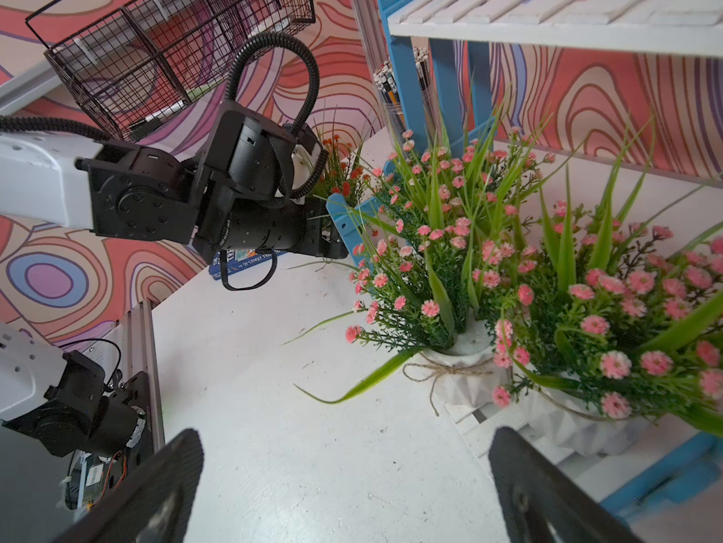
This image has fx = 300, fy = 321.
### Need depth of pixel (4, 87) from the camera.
About 0.433 m.

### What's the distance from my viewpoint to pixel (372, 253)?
About 0.253 m.

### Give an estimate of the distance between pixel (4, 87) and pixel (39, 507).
About 0.581 m.

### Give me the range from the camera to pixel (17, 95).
About 0.446 m.

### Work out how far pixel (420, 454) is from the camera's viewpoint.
About 0.302 m.

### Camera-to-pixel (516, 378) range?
About 0.186 m.

